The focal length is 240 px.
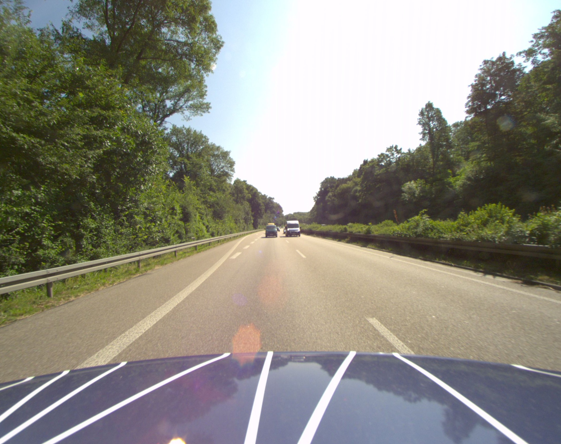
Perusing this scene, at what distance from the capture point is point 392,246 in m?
15.1

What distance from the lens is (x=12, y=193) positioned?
265 inches

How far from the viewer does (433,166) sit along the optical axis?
4880cm

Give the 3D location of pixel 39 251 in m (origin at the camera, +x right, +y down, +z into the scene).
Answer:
(-7.51, 0.92, 7.25)

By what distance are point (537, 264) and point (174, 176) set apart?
7495 cm

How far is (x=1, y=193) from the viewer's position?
6.39 metres

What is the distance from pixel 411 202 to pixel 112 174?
4388cm

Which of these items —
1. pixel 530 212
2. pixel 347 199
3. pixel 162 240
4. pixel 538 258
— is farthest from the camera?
pixel 347 199

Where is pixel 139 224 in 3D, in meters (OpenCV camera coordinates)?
(-7.79, 0.14, 13.11)

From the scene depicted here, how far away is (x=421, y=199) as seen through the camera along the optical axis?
4047cm

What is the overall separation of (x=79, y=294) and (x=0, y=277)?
7.50ft

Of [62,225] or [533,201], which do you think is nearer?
[62,225]

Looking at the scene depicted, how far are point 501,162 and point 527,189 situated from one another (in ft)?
17.3

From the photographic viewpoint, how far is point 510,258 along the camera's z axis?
7.11 meters

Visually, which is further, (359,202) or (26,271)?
(359,202)

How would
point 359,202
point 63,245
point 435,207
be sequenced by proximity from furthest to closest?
point 359,202
point 435,207
point 63,245

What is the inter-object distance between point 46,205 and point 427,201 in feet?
147

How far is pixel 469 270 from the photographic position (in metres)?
8.00

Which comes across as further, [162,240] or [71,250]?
[162,240]

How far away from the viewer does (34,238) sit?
22.9 feet

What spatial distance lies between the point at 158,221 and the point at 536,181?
1268 inches

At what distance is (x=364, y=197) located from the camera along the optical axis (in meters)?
56.6

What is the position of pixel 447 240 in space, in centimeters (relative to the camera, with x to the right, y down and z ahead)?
(621, 71, 935)
